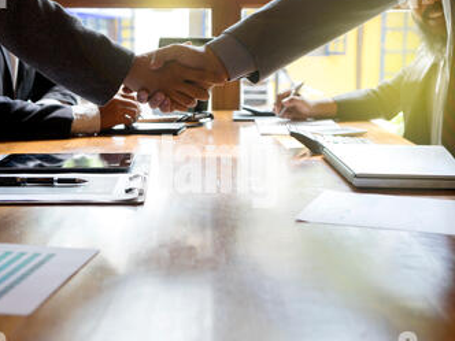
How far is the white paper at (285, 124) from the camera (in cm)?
183.9
